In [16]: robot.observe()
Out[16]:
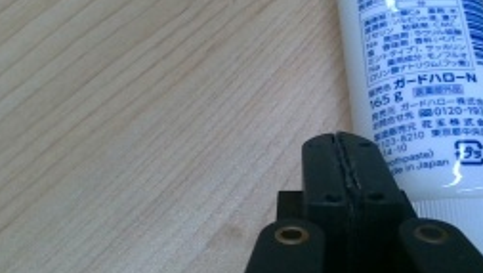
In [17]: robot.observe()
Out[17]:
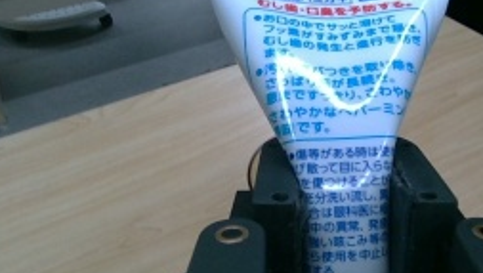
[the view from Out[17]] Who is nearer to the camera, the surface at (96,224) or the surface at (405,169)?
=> surface at (405,169)
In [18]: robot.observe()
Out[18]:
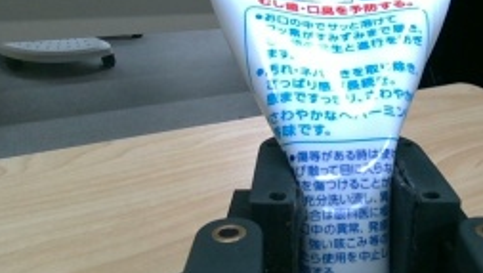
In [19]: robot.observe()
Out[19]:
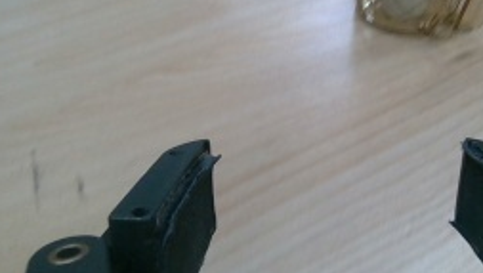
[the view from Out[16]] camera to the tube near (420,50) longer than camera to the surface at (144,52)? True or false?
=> False
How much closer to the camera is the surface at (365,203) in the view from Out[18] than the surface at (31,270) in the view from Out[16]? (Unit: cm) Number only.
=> 4.5
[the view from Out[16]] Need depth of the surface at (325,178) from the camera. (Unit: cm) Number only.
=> 8.2
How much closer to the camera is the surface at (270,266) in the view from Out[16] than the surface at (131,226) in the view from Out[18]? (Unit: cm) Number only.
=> 21.4
